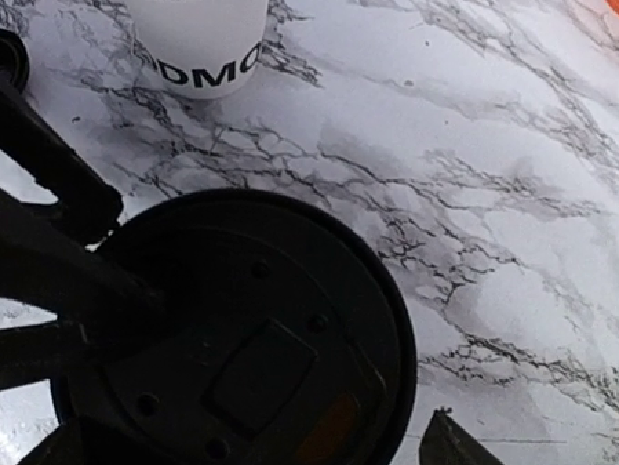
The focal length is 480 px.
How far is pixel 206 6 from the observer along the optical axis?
0.599 ft

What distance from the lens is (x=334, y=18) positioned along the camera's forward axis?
0.292 meters

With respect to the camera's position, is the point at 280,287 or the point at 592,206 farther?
the point at 592,206

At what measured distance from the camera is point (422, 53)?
0.949ft

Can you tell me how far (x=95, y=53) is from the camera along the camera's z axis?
0.869ft

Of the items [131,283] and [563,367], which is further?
[563,367]

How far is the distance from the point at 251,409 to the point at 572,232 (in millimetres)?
236

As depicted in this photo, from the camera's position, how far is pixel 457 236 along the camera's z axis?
24.6 centimetres

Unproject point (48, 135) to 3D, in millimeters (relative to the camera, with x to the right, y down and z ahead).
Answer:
(-55, -20, 90)

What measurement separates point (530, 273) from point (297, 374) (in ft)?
0.627

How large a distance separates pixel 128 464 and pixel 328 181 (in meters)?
0.184

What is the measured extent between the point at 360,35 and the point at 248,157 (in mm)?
117

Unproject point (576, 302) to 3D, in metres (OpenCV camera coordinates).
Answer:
(0.152, 0.040, 0.240)

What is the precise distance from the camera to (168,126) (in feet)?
0.822

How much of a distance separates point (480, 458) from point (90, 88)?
0.272 meters

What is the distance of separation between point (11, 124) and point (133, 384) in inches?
2.38

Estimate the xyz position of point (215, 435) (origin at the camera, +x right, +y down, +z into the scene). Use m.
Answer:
(-0.018, 0.042, 0.091)

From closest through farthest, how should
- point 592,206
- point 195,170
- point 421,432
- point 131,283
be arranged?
1. point 131,283
2. point 421,432
3. point 195,170
4. point 592,206

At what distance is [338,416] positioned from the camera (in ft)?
0.313

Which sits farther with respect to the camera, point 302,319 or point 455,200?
point 455,200

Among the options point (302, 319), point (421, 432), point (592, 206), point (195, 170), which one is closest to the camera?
point (302, 319)

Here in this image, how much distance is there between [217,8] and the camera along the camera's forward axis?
0.614ft

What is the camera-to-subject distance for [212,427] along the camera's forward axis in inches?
3.58
